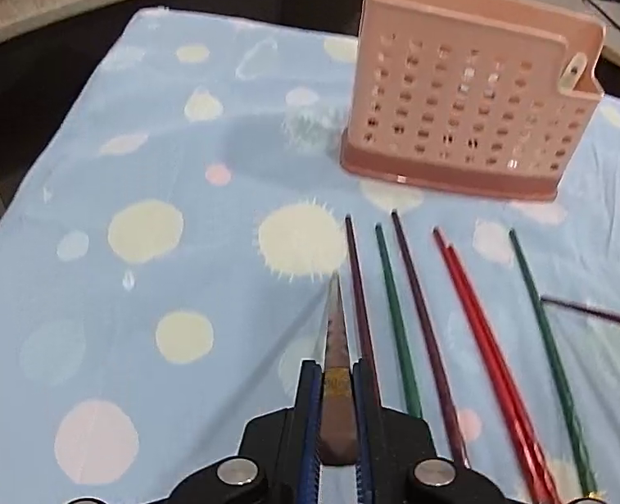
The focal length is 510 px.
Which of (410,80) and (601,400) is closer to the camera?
(601,400)

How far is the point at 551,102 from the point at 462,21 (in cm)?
9.2

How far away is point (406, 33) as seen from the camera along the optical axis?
29.7 cm

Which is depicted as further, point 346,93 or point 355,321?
point 346,93

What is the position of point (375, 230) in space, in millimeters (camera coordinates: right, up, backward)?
(46, 15, -350)

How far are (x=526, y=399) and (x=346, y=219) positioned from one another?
0.17m

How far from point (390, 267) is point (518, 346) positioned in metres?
0.10

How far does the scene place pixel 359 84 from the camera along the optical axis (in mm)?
340

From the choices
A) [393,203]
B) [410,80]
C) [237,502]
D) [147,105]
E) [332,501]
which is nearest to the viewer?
[237,502]

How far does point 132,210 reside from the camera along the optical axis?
337 mm

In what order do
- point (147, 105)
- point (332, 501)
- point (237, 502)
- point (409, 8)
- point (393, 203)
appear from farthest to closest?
point (147, 105) > point (393, 203) > point (409, 8) > point (332, 501) > point (237, 502)

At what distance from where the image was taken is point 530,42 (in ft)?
0.93

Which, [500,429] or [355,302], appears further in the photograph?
[355,302]

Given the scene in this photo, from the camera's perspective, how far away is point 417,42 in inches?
11.92

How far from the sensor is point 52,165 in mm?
358

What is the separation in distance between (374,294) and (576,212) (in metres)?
0.20

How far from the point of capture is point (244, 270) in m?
0.32

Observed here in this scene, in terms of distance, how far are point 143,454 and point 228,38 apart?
0.41 metres

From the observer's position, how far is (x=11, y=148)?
0.63 meters

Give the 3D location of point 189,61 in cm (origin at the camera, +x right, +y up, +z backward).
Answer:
(-11.9, 18.4, -45.7)

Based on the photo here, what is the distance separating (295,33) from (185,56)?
0.393 ft

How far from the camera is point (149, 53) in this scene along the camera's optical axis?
460mm

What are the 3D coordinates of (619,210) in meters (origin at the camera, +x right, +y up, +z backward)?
(0.269, 0.036, -0.379)
